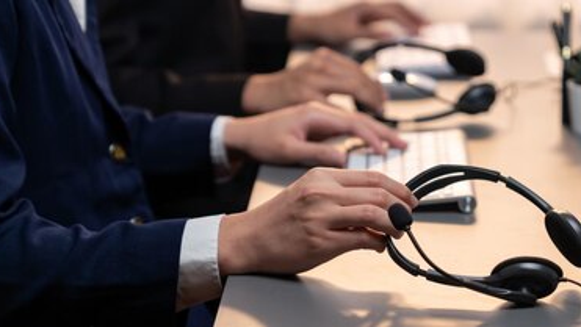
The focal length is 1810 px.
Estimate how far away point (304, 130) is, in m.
1.934
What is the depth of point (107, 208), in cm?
187.6
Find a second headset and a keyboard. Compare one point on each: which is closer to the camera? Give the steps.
Second headset: pixel (459, 64), depth ≈ 221.6 cm
Keyboard: pixel (422, 161), depth ≈ 191.0 cm
Comparison: 191.0 < 221.6
Closer to the camera: keyboard
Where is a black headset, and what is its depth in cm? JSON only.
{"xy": [508, 271], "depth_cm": 160.8}
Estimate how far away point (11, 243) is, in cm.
160.5
